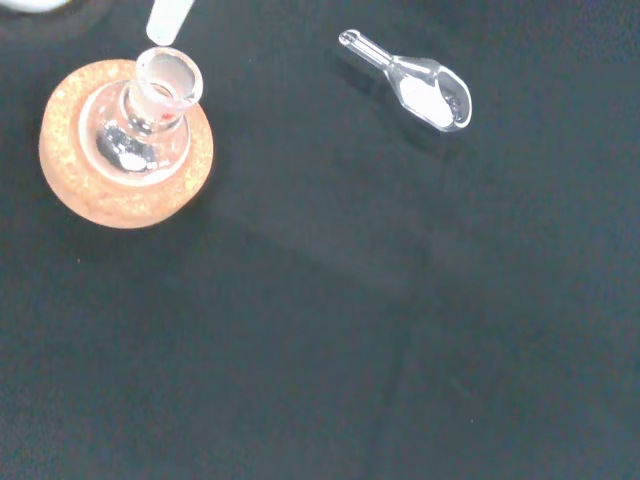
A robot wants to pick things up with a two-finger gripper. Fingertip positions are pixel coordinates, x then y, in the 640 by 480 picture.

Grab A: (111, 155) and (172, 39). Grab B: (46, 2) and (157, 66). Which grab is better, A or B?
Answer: A

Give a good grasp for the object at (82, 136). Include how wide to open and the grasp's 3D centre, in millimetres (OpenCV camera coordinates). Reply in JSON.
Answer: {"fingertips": [[109, 53], [211, 119]], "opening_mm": 50, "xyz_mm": [-71, -68, 272]}

